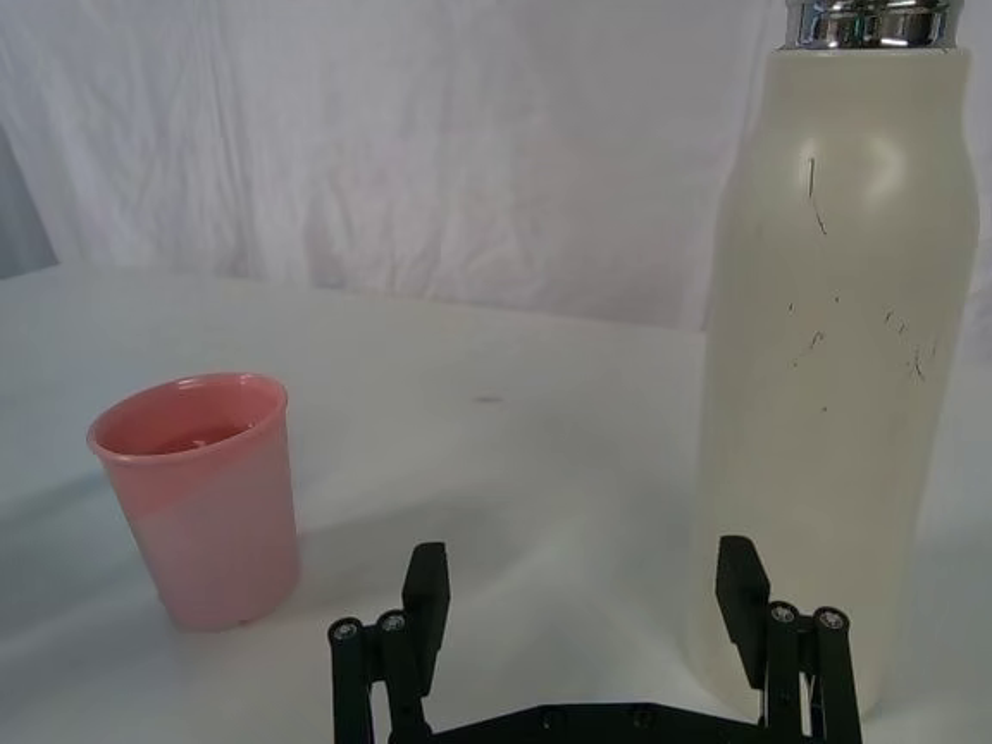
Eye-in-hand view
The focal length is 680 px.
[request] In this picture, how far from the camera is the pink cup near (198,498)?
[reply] roughly 23.3 centimeters
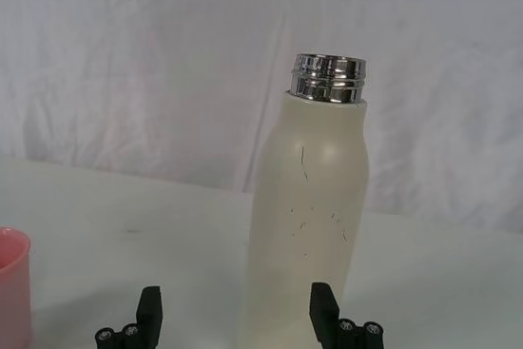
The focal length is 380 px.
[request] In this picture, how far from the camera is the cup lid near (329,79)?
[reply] roughly 19.5 centimeters
